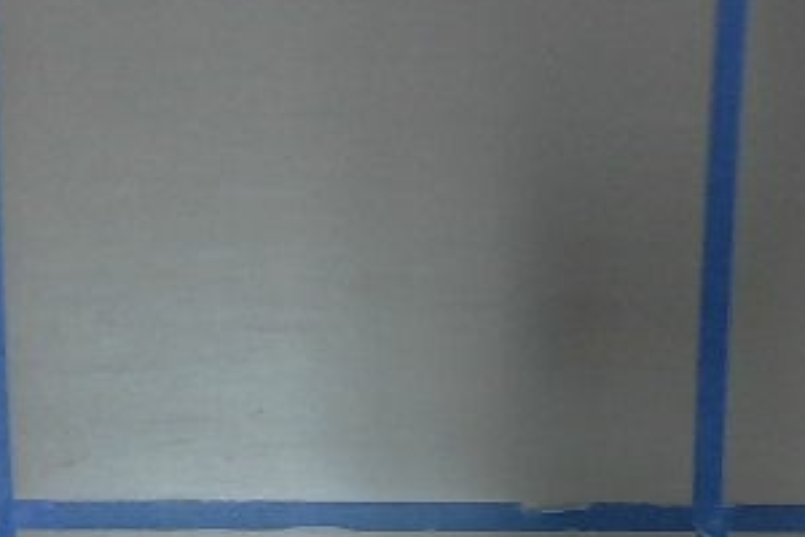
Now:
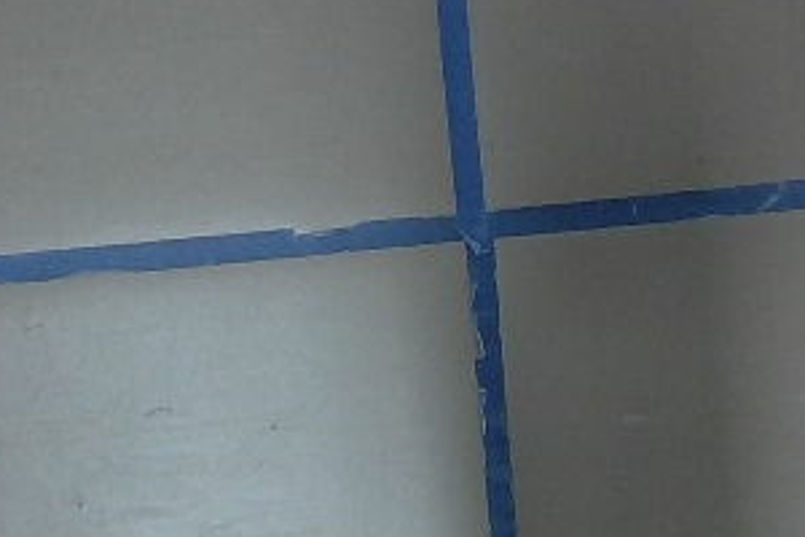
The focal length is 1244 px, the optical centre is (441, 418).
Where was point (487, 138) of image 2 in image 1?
[730, 432]
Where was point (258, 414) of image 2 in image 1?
out of view
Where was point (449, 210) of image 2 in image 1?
[685, 500]
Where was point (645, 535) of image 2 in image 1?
out of view
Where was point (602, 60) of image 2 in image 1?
out of view
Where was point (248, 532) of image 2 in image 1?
out of view
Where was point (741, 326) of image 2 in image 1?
out of view
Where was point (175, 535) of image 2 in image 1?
out of view
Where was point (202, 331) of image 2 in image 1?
out of view
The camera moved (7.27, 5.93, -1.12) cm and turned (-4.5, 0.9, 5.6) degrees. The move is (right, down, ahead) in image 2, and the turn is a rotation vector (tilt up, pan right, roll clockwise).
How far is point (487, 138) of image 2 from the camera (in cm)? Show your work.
Match in image 1: (730, 432)
Lens distortion: small
With the camera's turn undone = (730, 432) rotated by (4.5, -0.9, -5.6) degrees = (706, 307)
Shift in x = 706 − 487 = 219 px
Pixels from centre = 706 − 441 = 265 px
Depth = (focal length × move right − pixels from centre × move ahead) ÷ shift = (1244 × 7.27 − 265 × (-1.12)) ÷ 219 = (9043.88 − (-296.8)) ÷ 219 = 9340.68 ÷ 219 = 42.7 cm
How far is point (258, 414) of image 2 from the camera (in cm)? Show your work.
Match in image 1: out of view, so can't triangulate
Depth ≈ 44.6 cm
